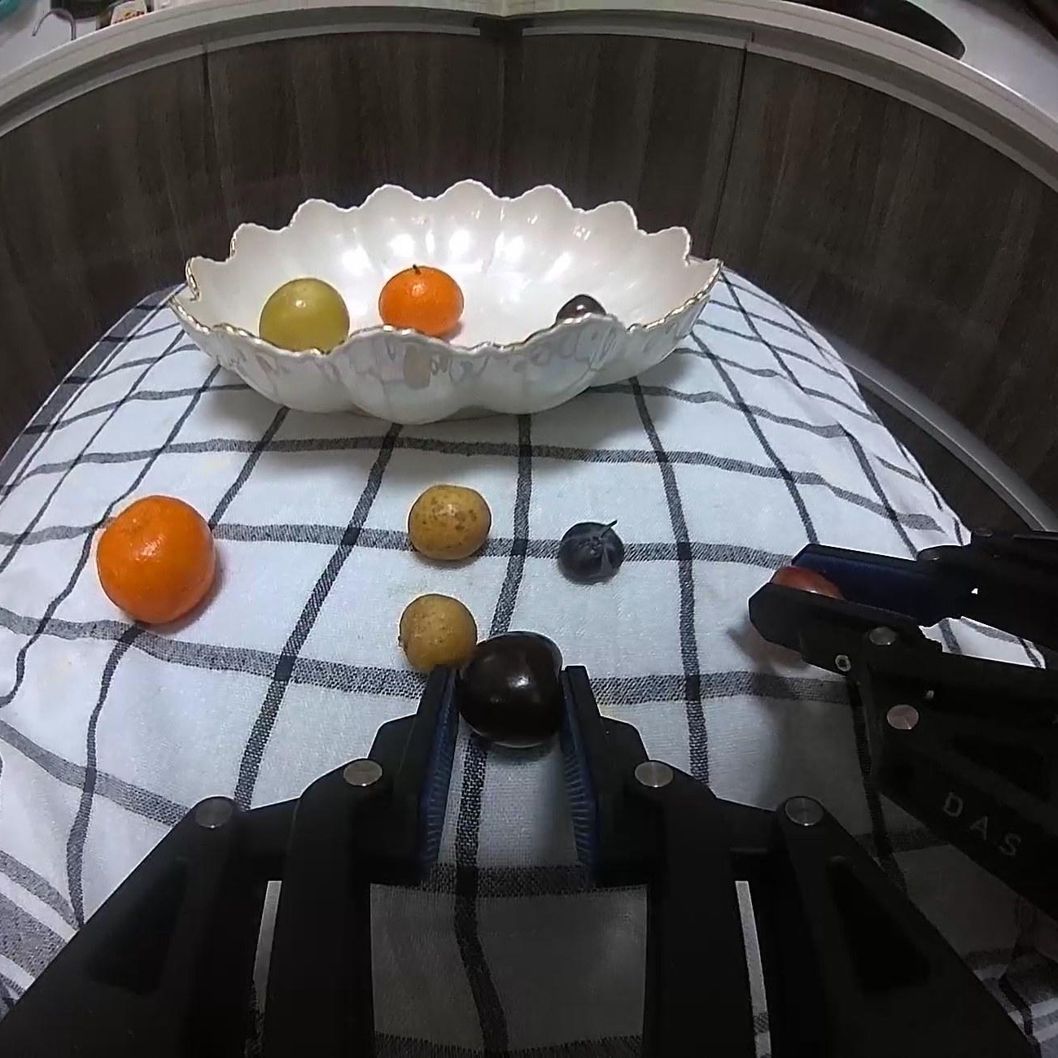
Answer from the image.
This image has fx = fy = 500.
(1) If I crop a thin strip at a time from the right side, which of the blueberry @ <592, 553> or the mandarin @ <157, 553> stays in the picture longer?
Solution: The mandarin
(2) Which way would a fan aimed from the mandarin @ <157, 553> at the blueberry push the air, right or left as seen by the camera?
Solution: Right
